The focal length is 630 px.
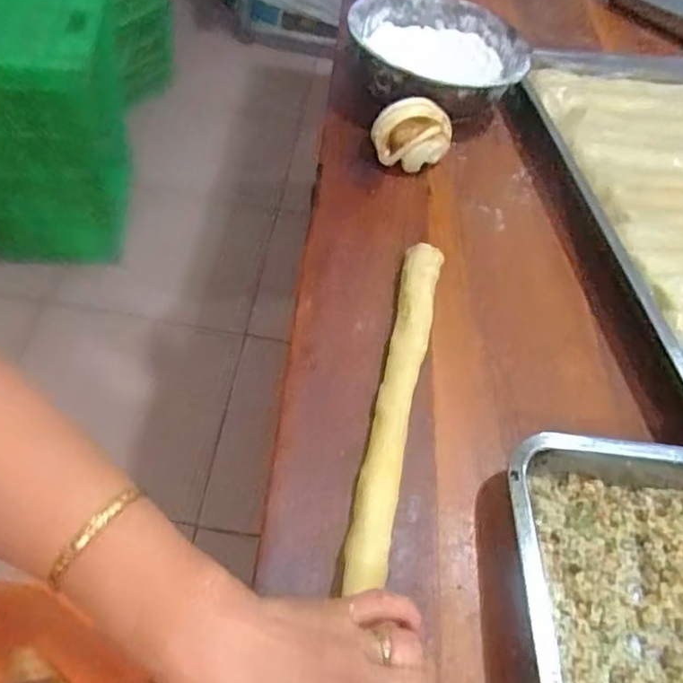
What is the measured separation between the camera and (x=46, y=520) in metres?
0.331

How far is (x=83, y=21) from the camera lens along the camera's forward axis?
1095 millimetres

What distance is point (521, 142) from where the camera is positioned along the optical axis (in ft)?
2.437

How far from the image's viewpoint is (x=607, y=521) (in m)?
0.455

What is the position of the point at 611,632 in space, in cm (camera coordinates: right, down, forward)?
(17.3, 18.4, 41.8)

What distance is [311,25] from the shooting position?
2012 millimetres

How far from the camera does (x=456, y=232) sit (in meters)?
0.660

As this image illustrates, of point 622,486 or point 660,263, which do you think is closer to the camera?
point 622,486

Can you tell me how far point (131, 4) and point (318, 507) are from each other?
5.184ft

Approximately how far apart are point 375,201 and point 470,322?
18.5 centimetres

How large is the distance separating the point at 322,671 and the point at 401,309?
0.977ft

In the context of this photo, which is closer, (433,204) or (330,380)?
(330,380)

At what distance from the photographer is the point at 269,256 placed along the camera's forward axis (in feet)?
5.212

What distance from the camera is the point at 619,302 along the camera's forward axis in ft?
2.061

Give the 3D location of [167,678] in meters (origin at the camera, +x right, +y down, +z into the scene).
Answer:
(-0.083, 0.160, 0.318)

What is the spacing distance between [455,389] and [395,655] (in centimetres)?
23.8

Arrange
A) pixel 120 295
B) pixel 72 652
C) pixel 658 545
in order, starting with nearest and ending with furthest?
pixel 72 652, pixel 658 545, pixel 120 295

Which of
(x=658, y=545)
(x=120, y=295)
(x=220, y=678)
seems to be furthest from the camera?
(x=120, y=295)

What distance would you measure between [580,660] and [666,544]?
0.106 meters

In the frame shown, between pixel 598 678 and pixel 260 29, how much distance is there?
225.3cm

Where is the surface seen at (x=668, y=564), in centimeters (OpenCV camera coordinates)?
(22.5, 15.1, 44.6)

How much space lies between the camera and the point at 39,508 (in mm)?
330

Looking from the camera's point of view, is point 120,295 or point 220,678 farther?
point 120,295
